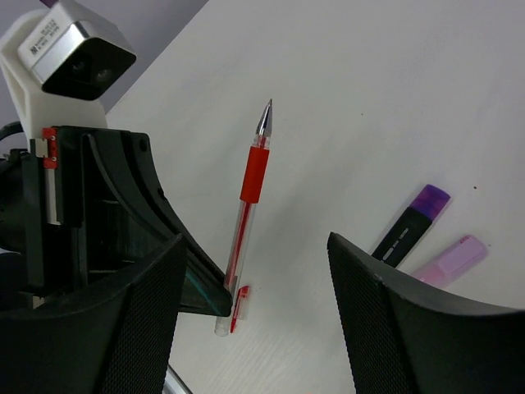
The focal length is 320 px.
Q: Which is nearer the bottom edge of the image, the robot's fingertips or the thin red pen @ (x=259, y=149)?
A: The robot's fingertips.
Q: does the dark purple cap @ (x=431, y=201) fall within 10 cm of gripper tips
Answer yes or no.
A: No.
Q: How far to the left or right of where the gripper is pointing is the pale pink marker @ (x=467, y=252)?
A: Right by 18.9 cm.
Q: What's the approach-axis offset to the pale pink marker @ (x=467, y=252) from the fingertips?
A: 6.7 cm.
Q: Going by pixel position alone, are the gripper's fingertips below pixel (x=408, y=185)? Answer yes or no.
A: Yes.
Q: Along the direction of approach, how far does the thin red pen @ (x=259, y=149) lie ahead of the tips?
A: 4.6 cm.
